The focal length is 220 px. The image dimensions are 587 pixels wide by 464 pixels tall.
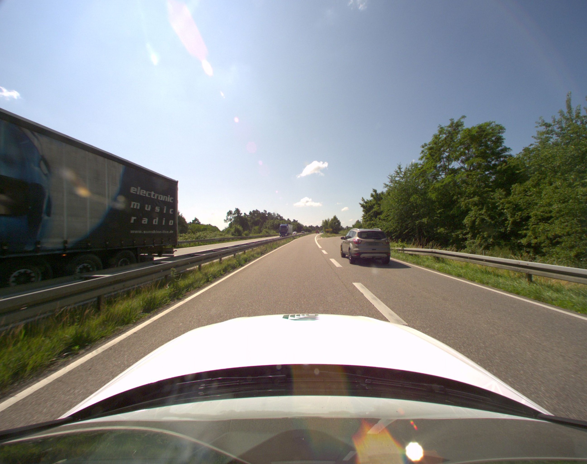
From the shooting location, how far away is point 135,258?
807 centimetres

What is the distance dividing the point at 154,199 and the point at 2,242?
4613 mm

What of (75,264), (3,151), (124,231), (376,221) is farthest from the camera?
(376,221)

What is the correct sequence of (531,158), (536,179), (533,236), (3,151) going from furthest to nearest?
(536,179), (531,158), (533,236), (3,151)

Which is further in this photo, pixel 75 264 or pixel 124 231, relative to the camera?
pixel 124 231

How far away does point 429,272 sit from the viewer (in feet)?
26.4

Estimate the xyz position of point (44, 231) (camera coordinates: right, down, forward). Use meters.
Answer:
(-5.77, 0.02, 5.00)

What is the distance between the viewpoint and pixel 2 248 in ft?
14.1

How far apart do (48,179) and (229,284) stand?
16.0 feet

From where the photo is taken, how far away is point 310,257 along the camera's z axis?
1303 cm

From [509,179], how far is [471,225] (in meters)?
4.47

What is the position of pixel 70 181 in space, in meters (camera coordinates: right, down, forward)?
(-5.77, -1.24, 5.57)

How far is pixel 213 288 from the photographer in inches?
242

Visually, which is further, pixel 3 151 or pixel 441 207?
pixel 441 207

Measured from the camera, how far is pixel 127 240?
24.2ft

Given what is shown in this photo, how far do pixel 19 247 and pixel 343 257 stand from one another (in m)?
11.7

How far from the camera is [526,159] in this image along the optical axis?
1425cm

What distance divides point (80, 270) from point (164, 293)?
2.84 meters

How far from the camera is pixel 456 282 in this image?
6418mm

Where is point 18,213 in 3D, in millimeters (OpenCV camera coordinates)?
(-5789, -352, 4562)

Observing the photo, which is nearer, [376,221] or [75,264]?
[75,264]

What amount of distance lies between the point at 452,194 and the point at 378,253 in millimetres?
17588

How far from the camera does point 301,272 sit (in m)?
8.34
